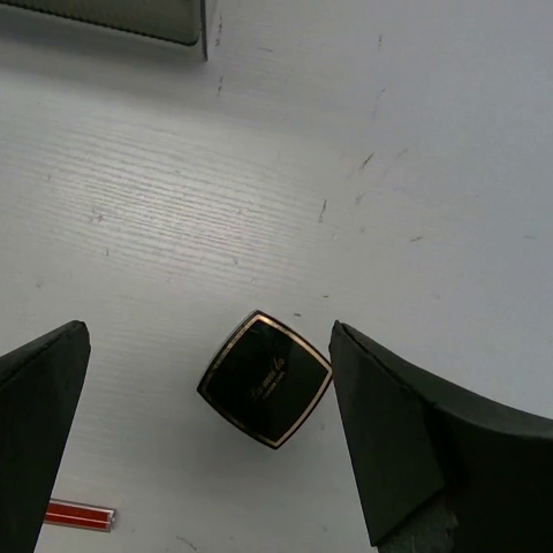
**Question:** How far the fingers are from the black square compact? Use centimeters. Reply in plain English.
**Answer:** Roughly 13.1cm.

